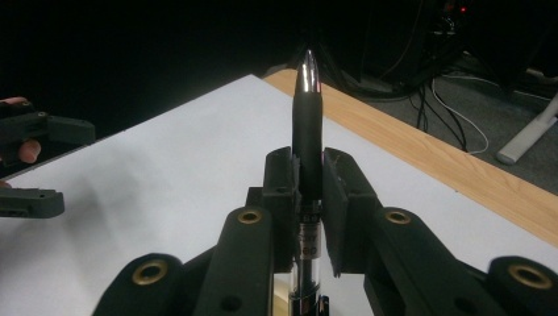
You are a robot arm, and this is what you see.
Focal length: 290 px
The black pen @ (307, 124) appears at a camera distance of 3.4 in.
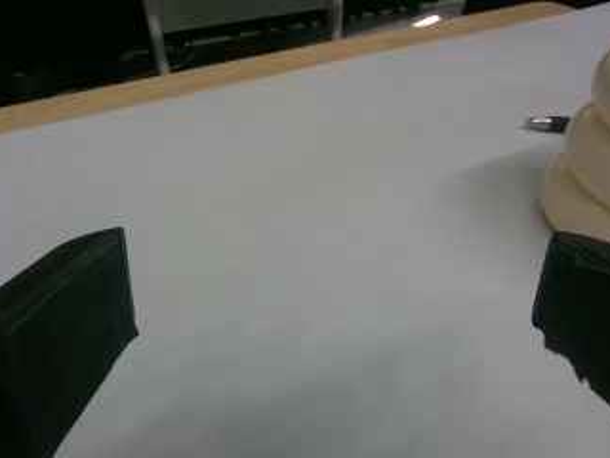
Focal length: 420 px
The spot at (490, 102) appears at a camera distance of 14.1 in.
